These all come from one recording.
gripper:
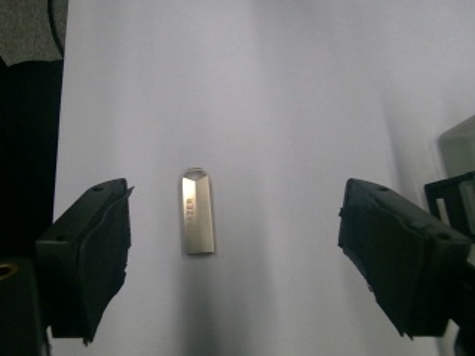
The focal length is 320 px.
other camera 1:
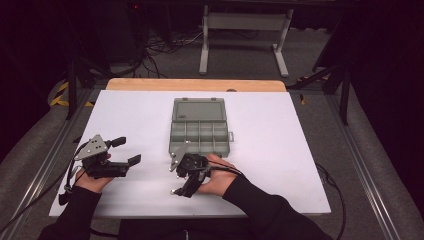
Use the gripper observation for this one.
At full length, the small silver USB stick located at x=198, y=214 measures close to 3.9 centimeters.
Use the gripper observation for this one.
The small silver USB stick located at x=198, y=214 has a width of 1.3 centimeters.
